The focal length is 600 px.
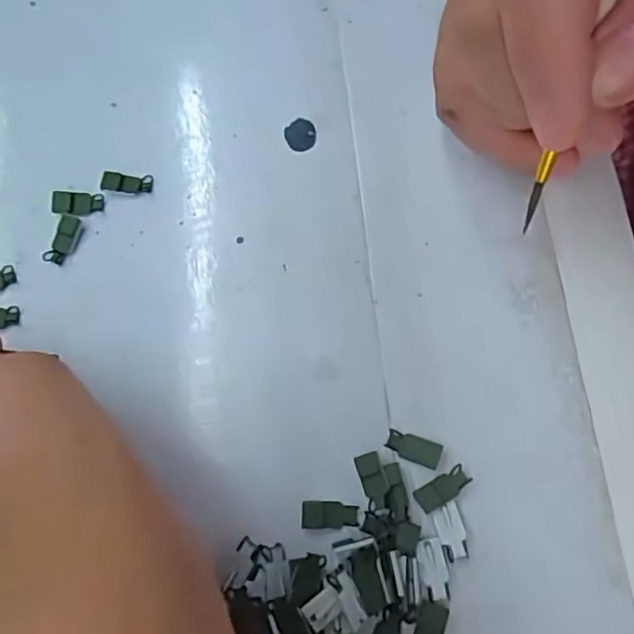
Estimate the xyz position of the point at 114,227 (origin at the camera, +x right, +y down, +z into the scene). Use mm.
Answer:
(-61, -27, 181)

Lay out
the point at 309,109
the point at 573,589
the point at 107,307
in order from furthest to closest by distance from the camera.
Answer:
the point at 309,109 > the point at 107,307 > the point at 573,589

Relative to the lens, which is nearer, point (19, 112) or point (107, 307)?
point (107, 307)

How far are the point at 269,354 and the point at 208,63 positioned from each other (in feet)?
0.33

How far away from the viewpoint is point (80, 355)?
16.9cm

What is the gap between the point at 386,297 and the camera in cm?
17.6

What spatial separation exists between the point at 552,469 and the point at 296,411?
70mm

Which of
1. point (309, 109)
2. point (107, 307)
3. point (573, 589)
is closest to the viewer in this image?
point (573, 589)

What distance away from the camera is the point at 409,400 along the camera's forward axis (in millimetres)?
166

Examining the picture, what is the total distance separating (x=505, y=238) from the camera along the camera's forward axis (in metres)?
0.18

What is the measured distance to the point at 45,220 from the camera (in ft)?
0.60

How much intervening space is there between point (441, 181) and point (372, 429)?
79 millimetres

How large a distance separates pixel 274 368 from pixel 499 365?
6.3 cm

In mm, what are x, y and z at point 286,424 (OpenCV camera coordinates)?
(-8, 29, 163)

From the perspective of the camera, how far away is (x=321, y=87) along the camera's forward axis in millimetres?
197

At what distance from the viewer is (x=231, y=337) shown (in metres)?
0.17

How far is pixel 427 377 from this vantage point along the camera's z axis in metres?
0.17

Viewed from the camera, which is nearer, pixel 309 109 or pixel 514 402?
pixel 514 402

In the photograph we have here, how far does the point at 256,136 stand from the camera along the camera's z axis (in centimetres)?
19.1

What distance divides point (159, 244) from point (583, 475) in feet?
0.44

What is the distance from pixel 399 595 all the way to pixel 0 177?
0.17m

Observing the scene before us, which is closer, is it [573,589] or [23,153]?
[573,589]

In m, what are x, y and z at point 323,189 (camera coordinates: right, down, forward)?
(0.002, -0.039, 0.186)
